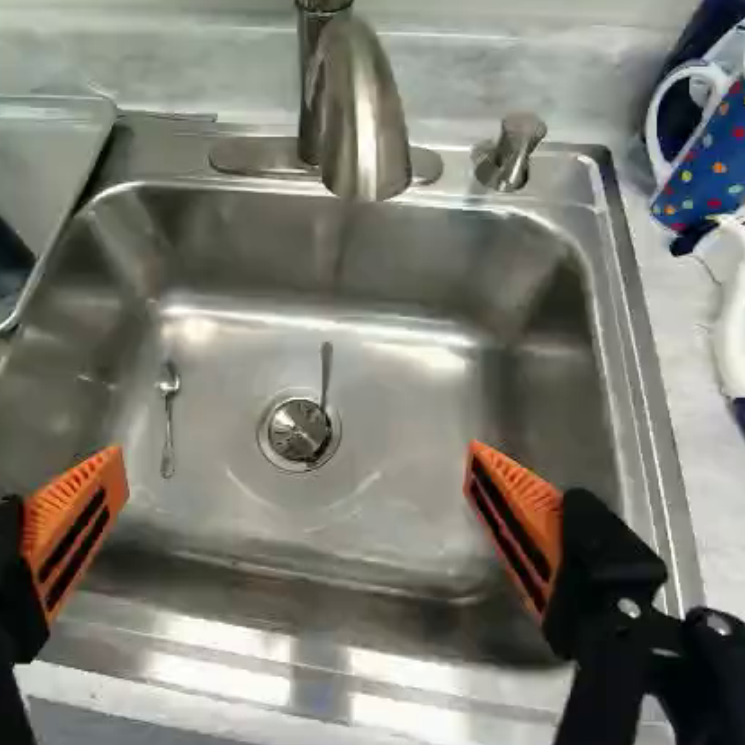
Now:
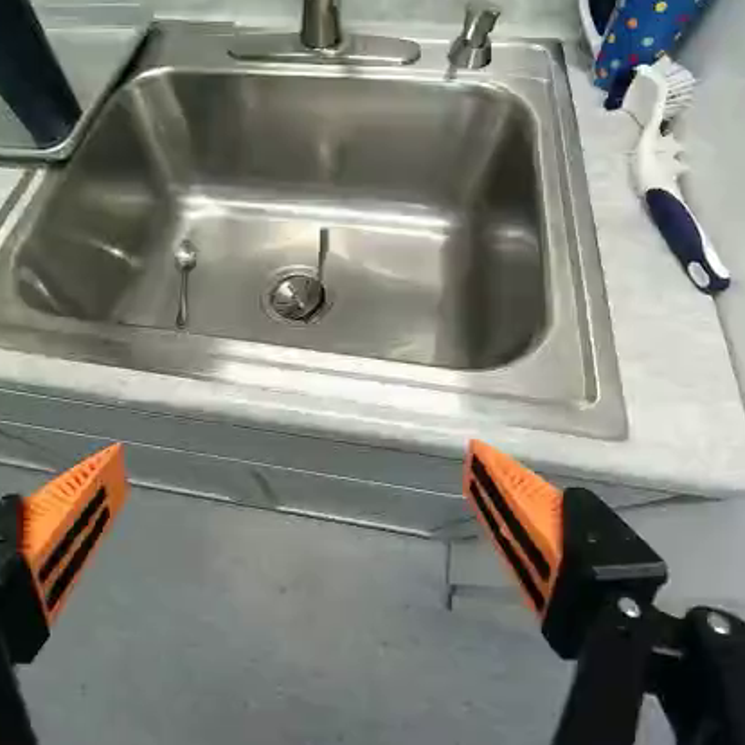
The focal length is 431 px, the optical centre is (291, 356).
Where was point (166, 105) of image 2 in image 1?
[136, 220]
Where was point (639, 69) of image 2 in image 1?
[722, 219]
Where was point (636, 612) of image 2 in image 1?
on the gripper
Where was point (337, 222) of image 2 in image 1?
[342, 336]
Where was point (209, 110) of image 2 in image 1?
[188, 221]
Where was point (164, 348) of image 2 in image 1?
[143, 636]
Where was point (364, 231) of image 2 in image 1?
[375, 348]
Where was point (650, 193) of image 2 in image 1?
[741, 404]
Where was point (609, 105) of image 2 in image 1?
[677, 250]
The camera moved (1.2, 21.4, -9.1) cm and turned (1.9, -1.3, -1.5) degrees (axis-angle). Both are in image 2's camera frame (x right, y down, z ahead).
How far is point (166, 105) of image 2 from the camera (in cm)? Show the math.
Same point in image 1: (136, 220)
Lens distortion: small
Without the rotation = (136, 220) rotated by (-1.9, 1.3, 1.5) degrees = (152, 233)
Disparity in y = 233 - 105 = 128 px
Pixels from centre = 233 - 356 = -123 px
Depth = (focal length * move down - pixels from centre * move ahead) / disparity = (431 * 21.4 - (-123) * (-9.1)) / 128 = (9223.4 - 1119.3) / 128 = 8104.1 / 128 = 63.3 cm
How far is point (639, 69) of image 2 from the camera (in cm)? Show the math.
Same point in image 1: (722, 219)
Lens distortion: too large to triangulate
Depth by eye: about 45.6 cm
